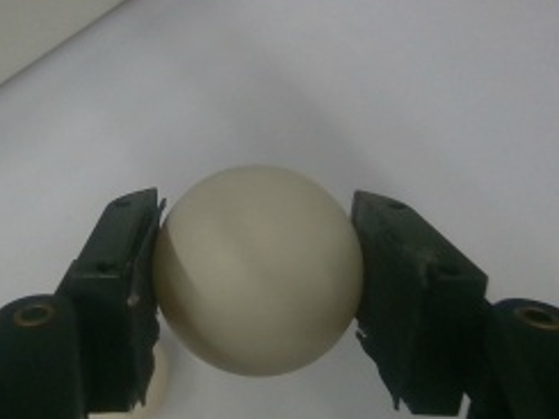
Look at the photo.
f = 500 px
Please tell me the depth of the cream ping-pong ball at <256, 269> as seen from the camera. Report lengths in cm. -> About 8.7 cm
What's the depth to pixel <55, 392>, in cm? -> About 5.3 cm
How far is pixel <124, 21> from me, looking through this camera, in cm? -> About 26.0 cm
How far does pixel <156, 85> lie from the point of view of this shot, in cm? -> About 25.4 cm
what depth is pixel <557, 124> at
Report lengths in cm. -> About 28.1 cm
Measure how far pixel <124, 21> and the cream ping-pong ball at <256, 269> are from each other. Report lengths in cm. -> About 22.2 cm
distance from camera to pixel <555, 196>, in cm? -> About 27.0 cm
